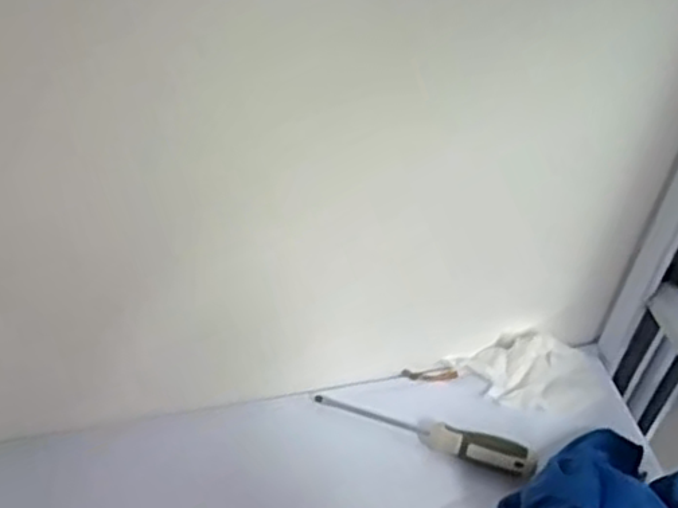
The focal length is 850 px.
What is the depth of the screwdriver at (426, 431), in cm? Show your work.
Edge pixels: (315, 395), (536, 465)
Real size across the line of sight: about 19.1 cm
Size in pixels = sqrt((536 - 315)^2 + (465 - 395)^2) = 232 px
Depth = focal length * real size / size in pixels = 850 * 19.1 / 232 = 70.0 cm
